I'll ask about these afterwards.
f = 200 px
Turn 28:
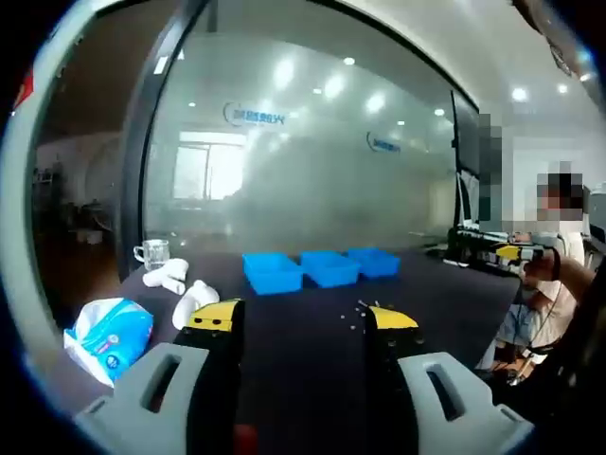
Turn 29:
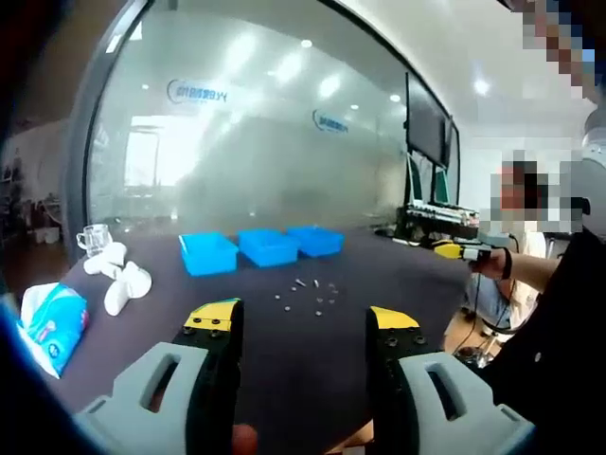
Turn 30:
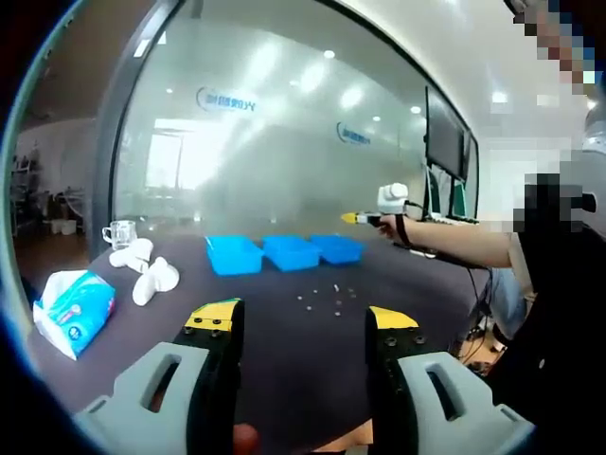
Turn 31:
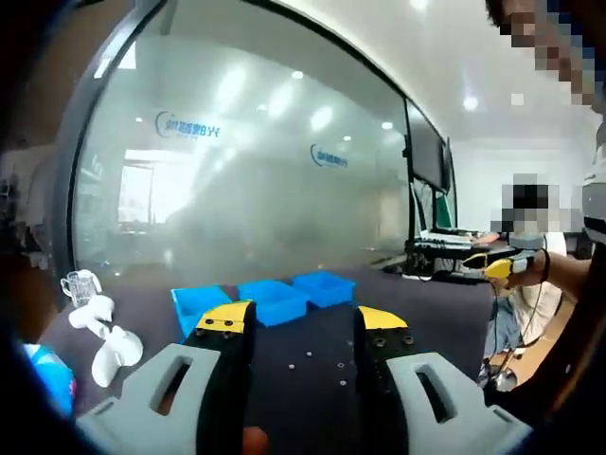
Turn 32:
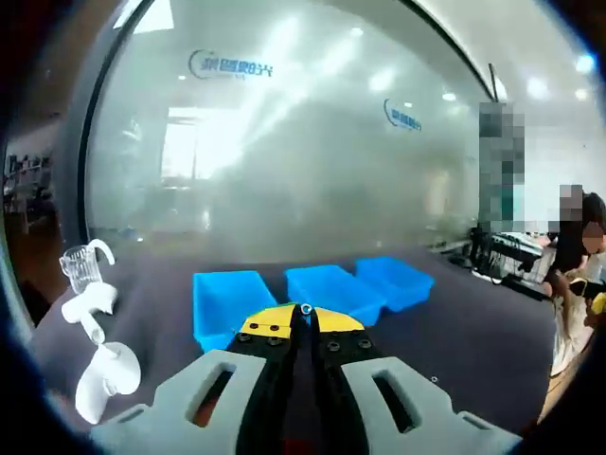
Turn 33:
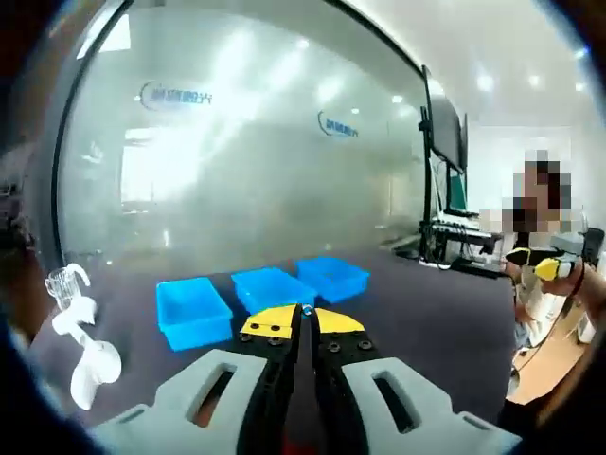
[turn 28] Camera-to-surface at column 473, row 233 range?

I'd estimate 647 mm.

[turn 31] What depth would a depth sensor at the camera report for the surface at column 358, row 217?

Somewhere near 1067 mm.

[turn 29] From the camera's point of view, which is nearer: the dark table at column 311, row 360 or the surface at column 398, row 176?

The dark table at column 311, row 360 is closer to the camera.

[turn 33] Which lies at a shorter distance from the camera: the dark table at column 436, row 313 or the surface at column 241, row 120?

The dark table at column 436, row 313 sits closer.

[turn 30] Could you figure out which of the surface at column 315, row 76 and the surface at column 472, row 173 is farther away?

The surface at column 472, row 173, I'd say.

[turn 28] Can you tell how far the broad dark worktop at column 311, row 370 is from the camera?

The depth is 207 mm.

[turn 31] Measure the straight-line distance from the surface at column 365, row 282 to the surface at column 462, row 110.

They're about 2752 mm apart.

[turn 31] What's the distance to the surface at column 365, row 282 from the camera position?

Roughly 696 mm from the viewpoint.

